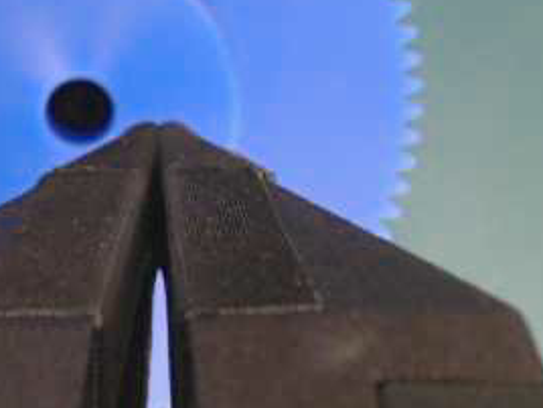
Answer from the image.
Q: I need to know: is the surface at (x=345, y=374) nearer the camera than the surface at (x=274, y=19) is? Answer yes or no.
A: yes
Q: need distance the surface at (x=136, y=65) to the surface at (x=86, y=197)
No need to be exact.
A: 4 in
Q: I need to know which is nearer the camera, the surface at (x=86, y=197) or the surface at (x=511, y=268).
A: the surface at (x=86, y=197)
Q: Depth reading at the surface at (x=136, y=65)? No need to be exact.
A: 9 in
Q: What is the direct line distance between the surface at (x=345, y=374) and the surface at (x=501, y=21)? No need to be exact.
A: 7 in
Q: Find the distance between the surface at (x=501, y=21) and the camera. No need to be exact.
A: 10 in
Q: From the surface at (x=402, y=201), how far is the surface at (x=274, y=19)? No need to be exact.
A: 2 in
